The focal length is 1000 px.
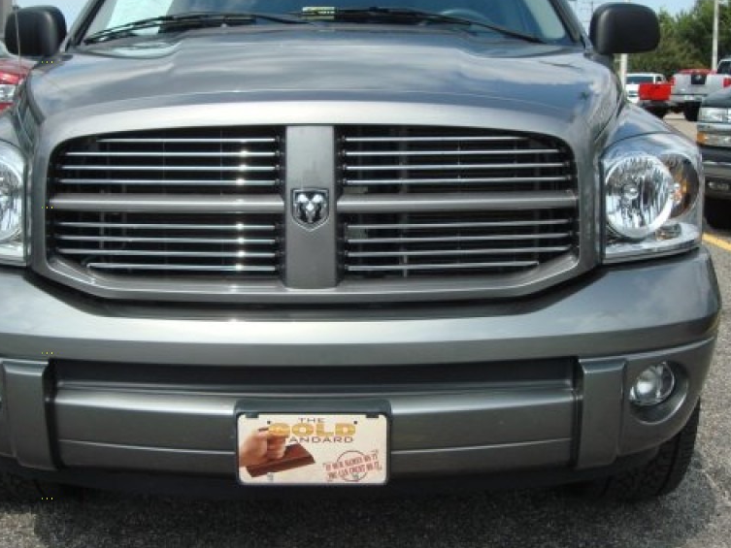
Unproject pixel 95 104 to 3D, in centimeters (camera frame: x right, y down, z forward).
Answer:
(-62, -39, 227)

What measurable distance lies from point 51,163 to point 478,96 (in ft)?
3.20

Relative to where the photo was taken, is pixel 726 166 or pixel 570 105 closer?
pixel 570 105

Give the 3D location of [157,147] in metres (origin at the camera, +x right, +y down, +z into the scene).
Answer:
(-0.46, -0.28, 2.22)

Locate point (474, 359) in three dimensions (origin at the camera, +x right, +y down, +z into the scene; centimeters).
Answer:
(23, 18, 212)

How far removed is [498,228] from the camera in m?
2.27

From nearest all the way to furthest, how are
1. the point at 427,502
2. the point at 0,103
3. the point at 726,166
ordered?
the point at 427,502 < the point at 726,166 < the point at 0,103

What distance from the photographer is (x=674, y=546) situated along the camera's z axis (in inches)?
104

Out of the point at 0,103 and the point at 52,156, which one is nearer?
the point at 52,156

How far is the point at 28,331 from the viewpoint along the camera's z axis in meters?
2.14

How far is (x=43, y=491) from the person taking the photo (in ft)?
8.87

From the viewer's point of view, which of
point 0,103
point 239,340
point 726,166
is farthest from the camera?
point 0,103

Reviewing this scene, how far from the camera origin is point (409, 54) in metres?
2.58

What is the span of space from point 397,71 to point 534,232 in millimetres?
507

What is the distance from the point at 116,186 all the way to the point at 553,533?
1.45 metres

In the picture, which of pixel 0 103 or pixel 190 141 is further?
pixel 0 103

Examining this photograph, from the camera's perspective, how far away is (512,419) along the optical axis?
2132 mm

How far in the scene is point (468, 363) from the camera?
2.13 meters

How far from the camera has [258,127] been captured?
218 cm

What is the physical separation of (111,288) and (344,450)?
0.62m

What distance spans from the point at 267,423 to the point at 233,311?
26 cm

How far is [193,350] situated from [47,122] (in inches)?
25.8

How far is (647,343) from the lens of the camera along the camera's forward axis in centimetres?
221
